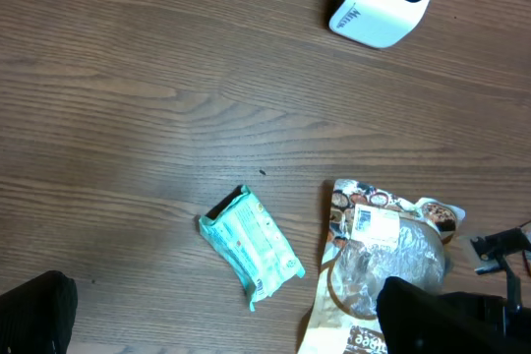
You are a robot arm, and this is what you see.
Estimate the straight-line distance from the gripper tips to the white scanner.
37.6 cm
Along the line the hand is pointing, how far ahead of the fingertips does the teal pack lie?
20.6 cm
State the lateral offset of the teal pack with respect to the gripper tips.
2.0 cm right
